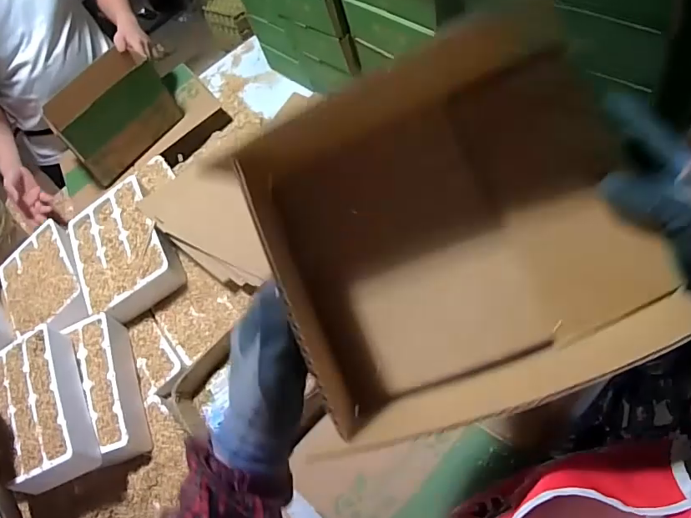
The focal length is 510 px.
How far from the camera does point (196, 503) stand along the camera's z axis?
34.5 cm

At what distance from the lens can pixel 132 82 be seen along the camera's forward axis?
1.038 meters

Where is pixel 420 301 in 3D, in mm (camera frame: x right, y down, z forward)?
(51, 30, 349)

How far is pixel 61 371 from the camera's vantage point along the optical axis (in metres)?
0.719

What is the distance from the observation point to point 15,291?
91.8cm

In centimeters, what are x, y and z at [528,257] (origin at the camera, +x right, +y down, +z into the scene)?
(11.9, 0.1, 32.3)

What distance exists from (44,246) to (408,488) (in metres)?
0.833

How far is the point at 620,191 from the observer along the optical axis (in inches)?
11.14

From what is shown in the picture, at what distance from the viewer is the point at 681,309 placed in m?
0.287

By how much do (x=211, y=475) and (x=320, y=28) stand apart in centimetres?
73.8

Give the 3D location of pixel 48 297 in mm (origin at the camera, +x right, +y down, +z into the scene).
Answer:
(-581, 103, 887)

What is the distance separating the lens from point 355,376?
37.0 cm

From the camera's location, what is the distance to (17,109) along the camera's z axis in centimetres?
111.2

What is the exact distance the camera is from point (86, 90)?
105.9 centimetres
